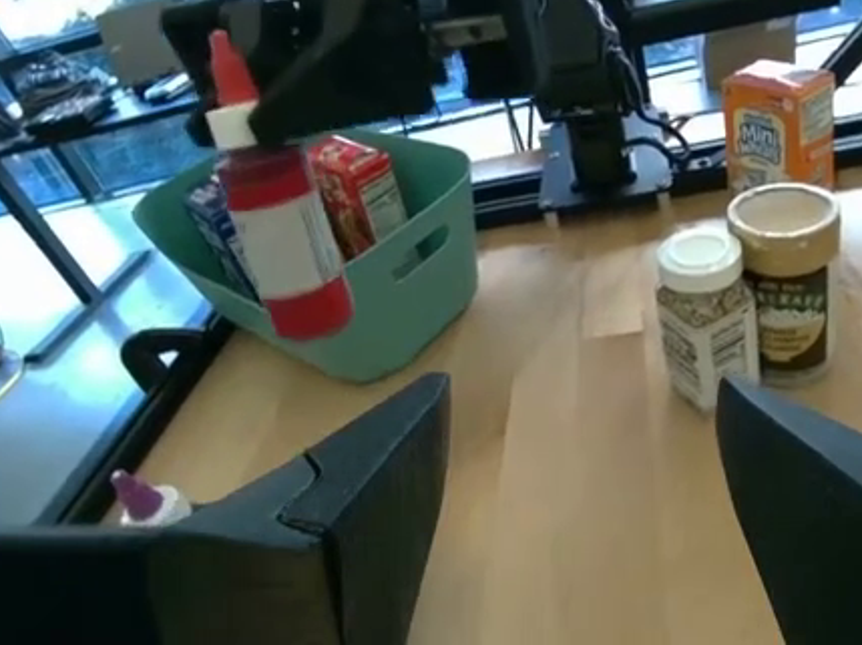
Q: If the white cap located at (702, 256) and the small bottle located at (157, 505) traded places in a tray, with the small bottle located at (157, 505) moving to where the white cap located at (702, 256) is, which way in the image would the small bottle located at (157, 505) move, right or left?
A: right
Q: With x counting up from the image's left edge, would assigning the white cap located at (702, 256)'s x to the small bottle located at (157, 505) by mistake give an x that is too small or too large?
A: too large
